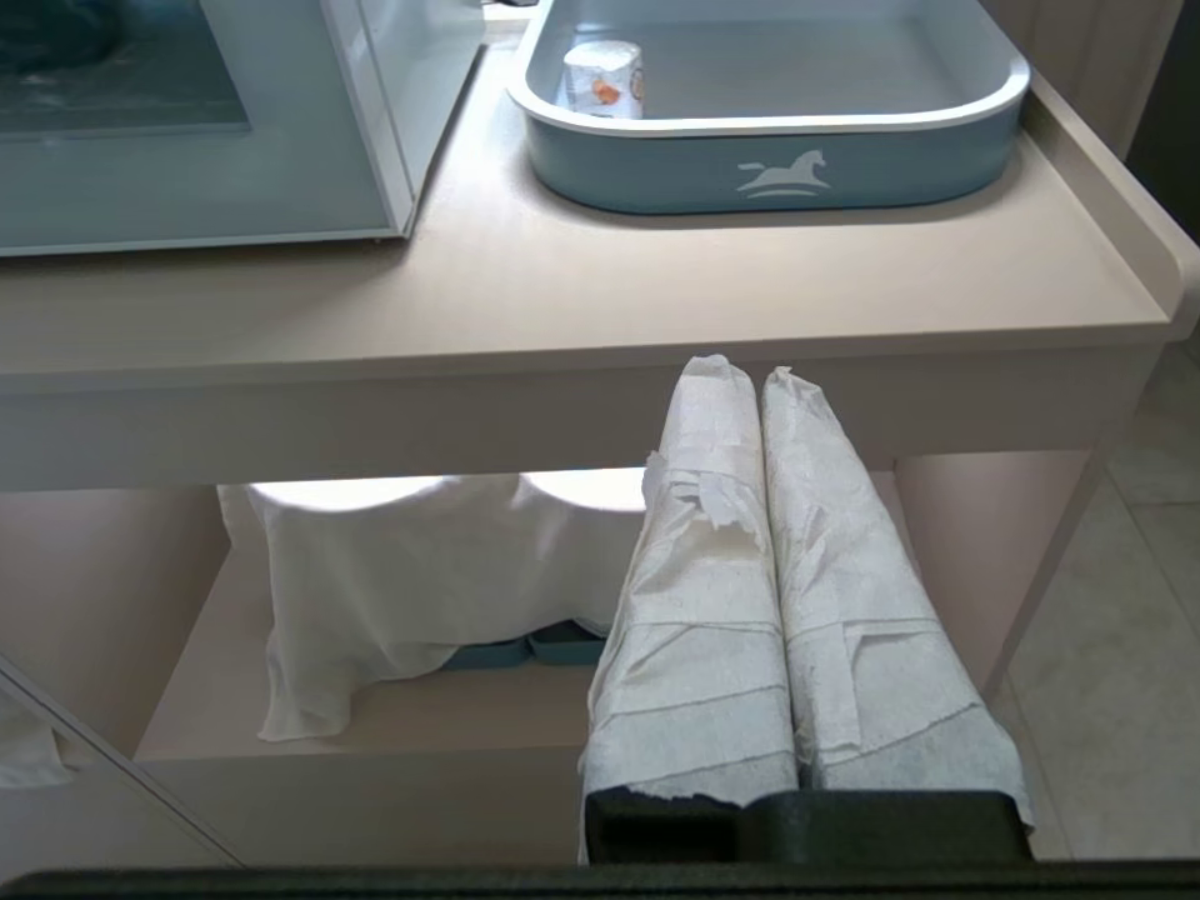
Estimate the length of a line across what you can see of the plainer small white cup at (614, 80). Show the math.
Actual size ≈ 5.1 cm
Opposite edges: (564, 80), (643, 80)
Apparent size = 643 - 564 = 79 px
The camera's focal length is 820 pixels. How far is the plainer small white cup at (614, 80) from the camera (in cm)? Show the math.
Distance from the camera = focal length × actual size / apparent size = 820 × 5.1 / 79 = 52.9 cm
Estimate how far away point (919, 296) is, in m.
0.440
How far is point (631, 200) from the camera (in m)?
0.506
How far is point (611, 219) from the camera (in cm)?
50.8
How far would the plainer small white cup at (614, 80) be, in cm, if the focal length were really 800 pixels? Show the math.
Distance from the camera = focal length × actual size / apparent size = 800 × 5.1 / 79 = 51.6 cm
